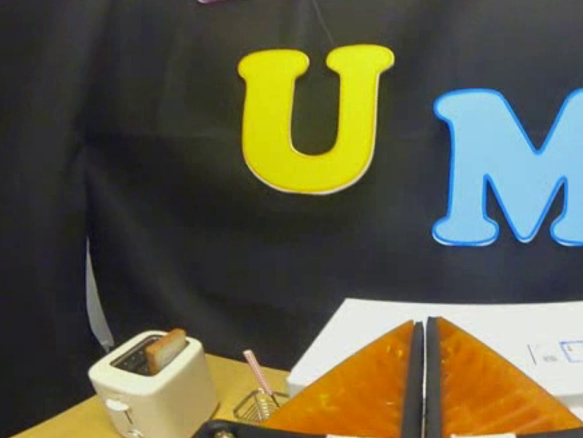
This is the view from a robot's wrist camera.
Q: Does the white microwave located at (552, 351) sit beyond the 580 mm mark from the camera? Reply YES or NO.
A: NO
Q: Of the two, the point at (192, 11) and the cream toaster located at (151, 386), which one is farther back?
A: the point at (192, 11)
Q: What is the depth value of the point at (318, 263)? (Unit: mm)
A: about 794 mm
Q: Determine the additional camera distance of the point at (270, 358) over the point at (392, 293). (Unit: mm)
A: about 171 mm
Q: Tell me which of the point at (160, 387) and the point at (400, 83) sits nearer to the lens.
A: the point at (160, 387)
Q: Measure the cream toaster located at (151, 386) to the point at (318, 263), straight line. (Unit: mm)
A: about 393 mm
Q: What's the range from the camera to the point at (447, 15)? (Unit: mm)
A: about 647 mm
